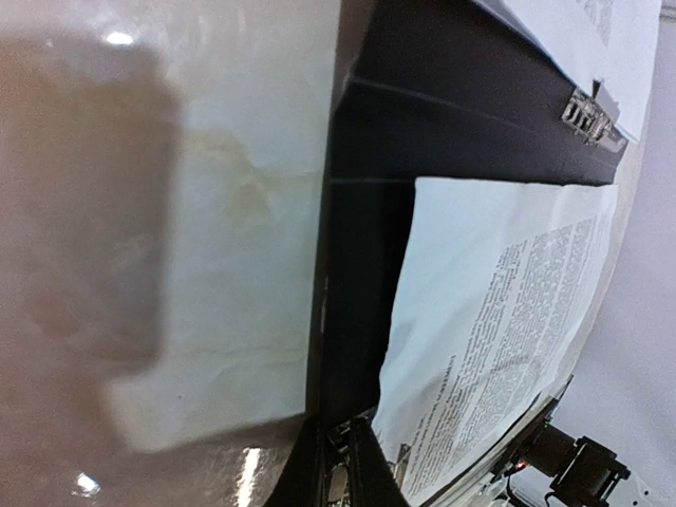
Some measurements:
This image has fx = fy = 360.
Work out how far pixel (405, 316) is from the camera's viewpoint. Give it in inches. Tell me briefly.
The z-distance from the camera to pixel (405, 316) is 3.8 in.
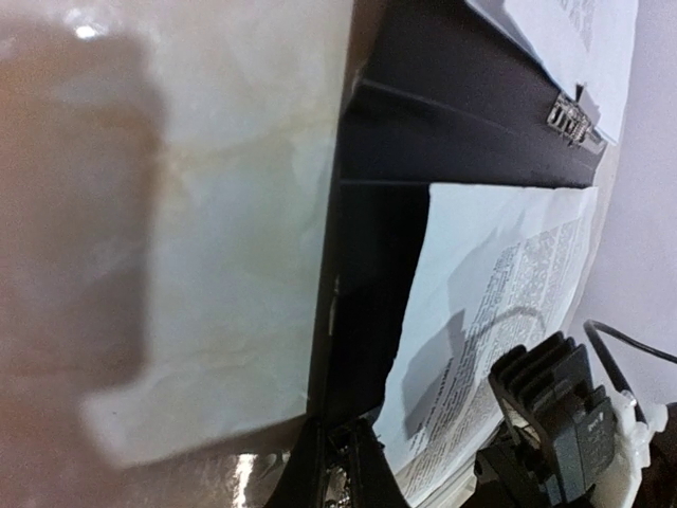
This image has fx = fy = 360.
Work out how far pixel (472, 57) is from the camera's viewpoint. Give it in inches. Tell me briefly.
The z-distance from the camera to pixel (472, 57) is 3.2 in.
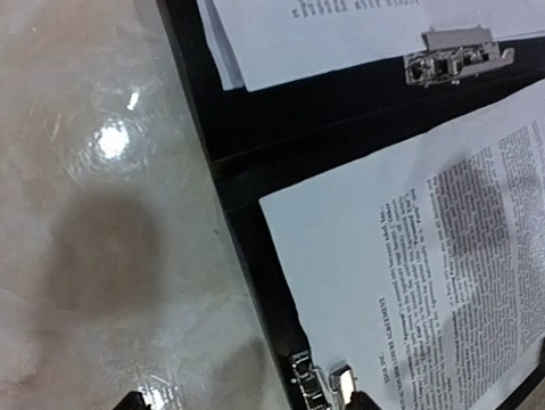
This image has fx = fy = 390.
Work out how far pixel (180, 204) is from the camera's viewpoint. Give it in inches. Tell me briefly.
The z-distance from the camera to pixel (180, 204) is 5.9 in.
